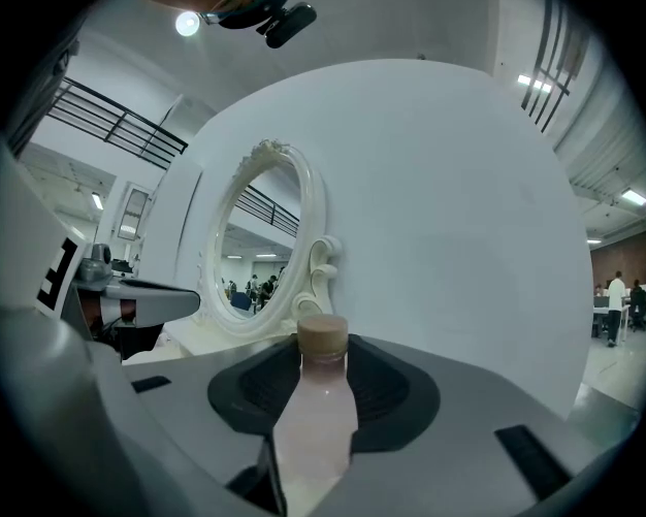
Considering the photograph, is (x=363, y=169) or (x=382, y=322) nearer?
(x=382, y=322)

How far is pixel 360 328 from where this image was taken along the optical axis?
30.4cm

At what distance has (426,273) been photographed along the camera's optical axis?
10.74 inches

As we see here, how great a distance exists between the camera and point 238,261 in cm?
54.3

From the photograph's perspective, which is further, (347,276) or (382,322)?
(347,276)

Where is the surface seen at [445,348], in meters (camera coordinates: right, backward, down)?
(0.232, -0.227, 0.171)

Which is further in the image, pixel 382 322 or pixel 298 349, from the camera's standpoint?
pixel 382 322

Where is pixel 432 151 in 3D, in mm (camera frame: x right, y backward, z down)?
(279, -301, -274)

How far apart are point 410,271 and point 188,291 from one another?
35.7 centimetres

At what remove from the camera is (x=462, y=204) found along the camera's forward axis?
10.19 inches

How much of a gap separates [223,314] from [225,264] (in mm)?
215

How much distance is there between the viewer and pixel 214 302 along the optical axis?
47.2 centimetres

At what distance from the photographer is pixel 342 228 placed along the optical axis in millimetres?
367

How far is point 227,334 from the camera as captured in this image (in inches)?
16.49

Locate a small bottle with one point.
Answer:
(322,401)

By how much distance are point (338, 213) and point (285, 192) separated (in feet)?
0.764

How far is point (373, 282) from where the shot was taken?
0.315 m

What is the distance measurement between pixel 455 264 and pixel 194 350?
0.686 m
